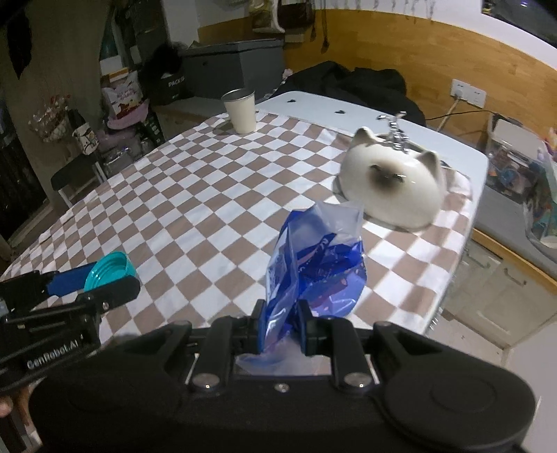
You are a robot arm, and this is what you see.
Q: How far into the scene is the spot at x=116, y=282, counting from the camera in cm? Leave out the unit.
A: 14.5
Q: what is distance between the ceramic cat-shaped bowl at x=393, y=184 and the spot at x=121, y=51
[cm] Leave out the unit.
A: 270.6
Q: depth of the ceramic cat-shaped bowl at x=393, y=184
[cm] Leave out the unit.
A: 32.2
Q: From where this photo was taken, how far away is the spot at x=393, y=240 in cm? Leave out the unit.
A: 34.8
